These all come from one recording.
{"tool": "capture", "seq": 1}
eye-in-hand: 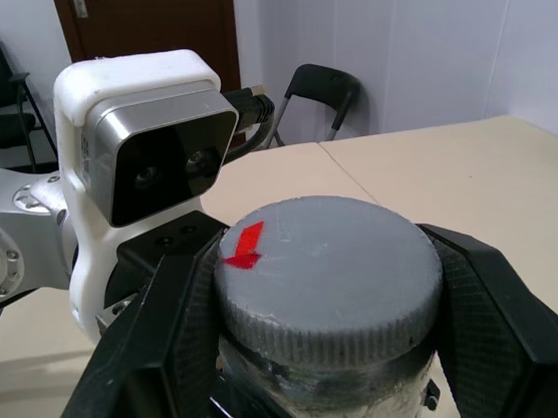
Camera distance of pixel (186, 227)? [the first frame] approx. 14.8 cm
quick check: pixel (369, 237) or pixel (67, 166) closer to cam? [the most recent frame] pixel (369, 237)
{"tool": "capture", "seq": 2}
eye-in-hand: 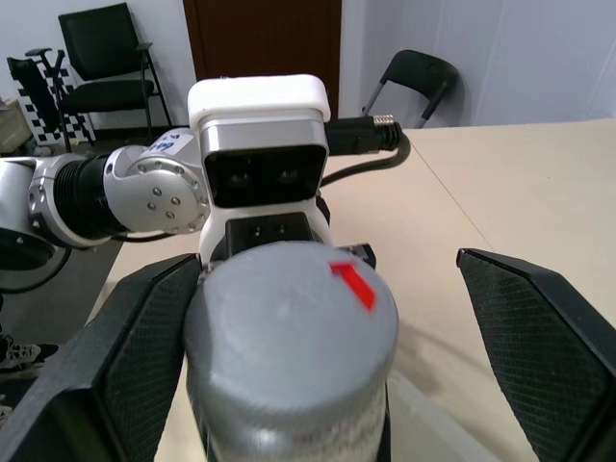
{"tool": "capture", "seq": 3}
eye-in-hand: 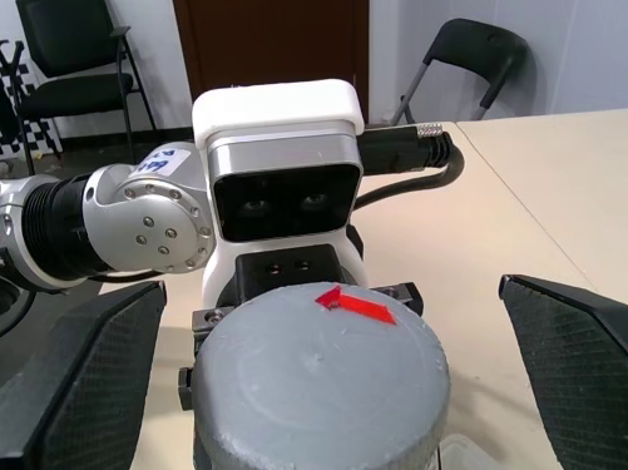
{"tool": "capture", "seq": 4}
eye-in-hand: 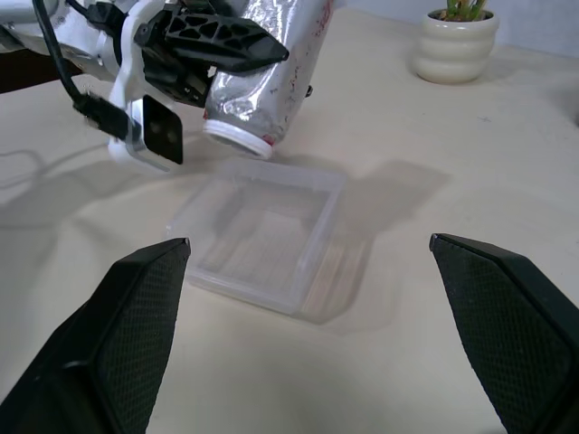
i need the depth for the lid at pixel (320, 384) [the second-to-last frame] approx. 7.9 cm
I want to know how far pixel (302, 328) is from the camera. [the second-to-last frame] approx. 8.9 cm
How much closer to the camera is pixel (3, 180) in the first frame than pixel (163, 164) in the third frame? 3.8 cm
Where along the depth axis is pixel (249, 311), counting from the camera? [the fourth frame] approx. 23.8 cm
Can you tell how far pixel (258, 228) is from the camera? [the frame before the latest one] approx. 15.2 cm
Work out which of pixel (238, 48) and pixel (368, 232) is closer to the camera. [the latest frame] pixel (238, 48)
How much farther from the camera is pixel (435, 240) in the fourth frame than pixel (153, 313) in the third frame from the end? 3.3 cm
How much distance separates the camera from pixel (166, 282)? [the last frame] approx. 8.4 cm
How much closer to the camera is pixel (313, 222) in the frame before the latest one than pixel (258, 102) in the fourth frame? 3.9 cm
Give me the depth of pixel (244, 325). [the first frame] approx. 7.3 cm
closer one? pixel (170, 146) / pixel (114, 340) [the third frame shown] pixel (114, 340)
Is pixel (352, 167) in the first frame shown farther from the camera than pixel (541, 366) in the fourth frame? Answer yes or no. yes
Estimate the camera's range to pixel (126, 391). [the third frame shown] approx. 7.5 cm
